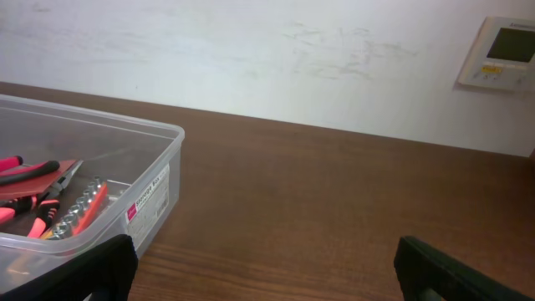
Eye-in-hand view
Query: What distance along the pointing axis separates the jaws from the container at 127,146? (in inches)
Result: 9.4 in
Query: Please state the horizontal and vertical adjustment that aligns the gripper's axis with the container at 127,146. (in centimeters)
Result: Left by 17.6 cm / down by 6.8 cm
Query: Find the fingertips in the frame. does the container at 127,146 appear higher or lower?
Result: Higher
